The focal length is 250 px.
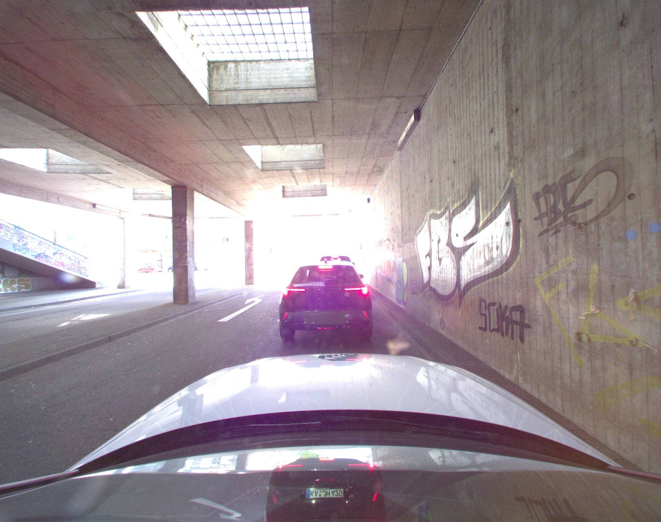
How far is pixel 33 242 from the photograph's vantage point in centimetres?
1236

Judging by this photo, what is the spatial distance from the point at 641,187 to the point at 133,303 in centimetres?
1275

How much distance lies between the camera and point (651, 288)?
1.60m

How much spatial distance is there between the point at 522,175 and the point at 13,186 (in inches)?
678

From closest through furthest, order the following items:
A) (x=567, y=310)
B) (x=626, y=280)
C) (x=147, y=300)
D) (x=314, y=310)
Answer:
(x=626, y=280) → (x=567, y=310) → (x=314, y=310) → (x=147, y=300)

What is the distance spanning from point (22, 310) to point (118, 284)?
265 inches

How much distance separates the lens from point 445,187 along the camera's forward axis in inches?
176

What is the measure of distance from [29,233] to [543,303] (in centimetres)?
2211

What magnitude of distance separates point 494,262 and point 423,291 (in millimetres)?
2639

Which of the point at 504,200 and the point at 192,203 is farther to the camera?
the point at 192,203

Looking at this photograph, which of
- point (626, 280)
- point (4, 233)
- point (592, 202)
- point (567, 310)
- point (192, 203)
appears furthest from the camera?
point (4, 233)

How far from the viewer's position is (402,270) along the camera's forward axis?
291 inches

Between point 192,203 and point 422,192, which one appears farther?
point 192,203

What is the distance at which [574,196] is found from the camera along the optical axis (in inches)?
82.6

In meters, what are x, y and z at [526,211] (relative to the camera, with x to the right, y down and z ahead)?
(2.04, -0.51, 2.64)

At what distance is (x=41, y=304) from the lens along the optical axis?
10.3 metres

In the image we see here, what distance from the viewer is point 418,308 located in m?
6.05

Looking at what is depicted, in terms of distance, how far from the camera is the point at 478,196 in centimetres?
347

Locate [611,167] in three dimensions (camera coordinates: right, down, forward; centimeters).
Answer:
(203, -67, 182)

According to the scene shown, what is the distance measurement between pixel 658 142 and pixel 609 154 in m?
0.27

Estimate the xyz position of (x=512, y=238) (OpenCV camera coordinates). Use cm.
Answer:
(203, -23, 283)

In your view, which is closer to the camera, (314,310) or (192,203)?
(314,310)

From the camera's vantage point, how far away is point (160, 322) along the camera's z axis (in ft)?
20.7
